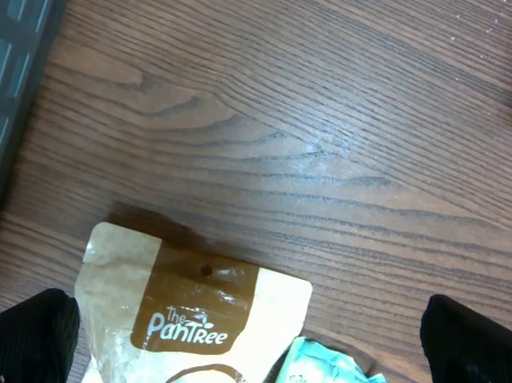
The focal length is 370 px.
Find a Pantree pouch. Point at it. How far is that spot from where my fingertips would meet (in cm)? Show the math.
Where the fingertips would meet: at (242, 310), depth: about 9.5 cm
Pantree pouch: at (193, 315), depth: about 22.8 cm
Forward = object depth - fingertip depth = 22.8 - 9.5 = 13.3 cm
Right of the fingertips: about -3.2 cm
Down from the fingertips: about 5.0 cm
Total distance = sqrt(forward^2 + right^2 + down^2) = sqrt(13.3^2 + (-3.2)^2 + 5.0^2) = 14.6 cm
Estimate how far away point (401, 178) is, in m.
0.26
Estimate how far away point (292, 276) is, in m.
0.26
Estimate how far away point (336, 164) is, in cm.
25.7
